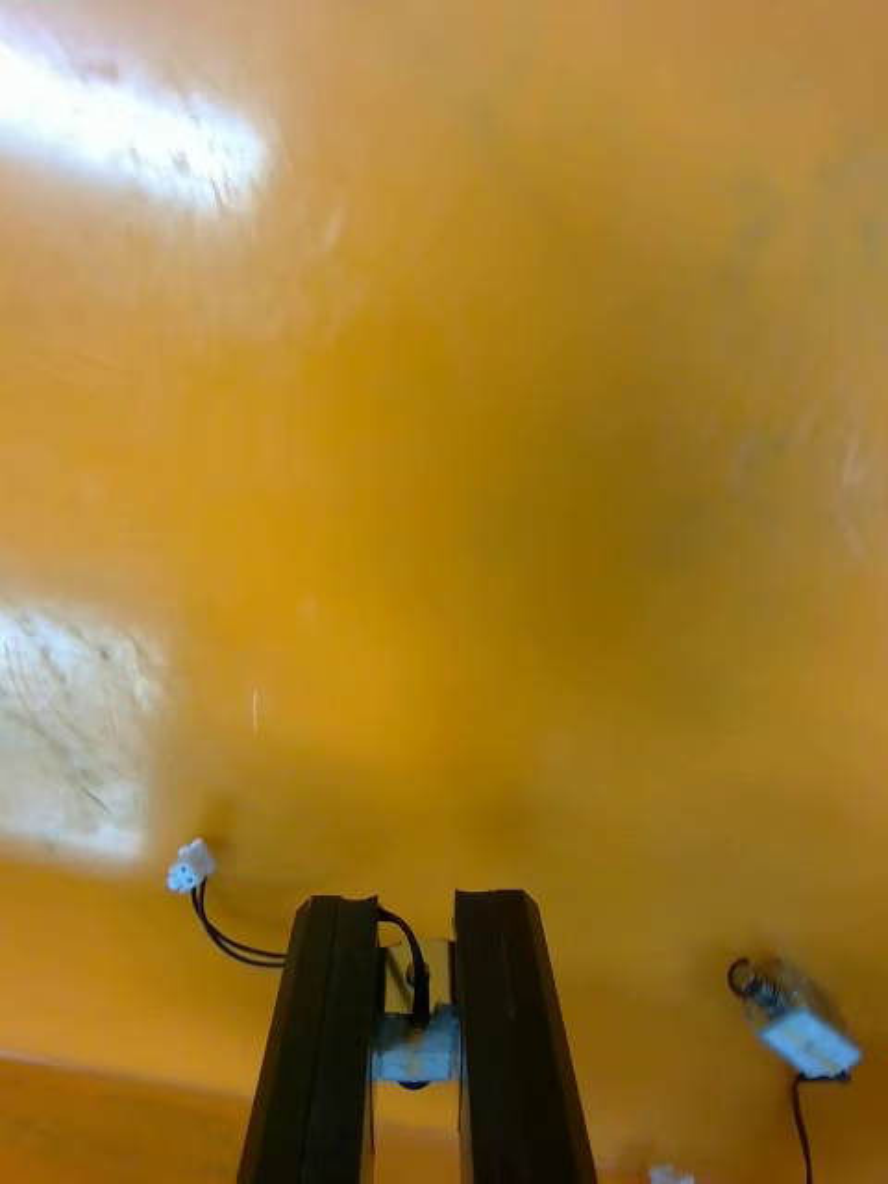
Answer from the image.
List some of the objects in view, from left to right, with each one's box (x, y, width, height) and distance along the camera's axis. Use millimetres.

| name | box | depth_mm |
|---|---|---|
| small white plastic part | [166, 838, 50, 56] | 122 |
| white connector with wire | [166, 838, 121, 133] | 122 |

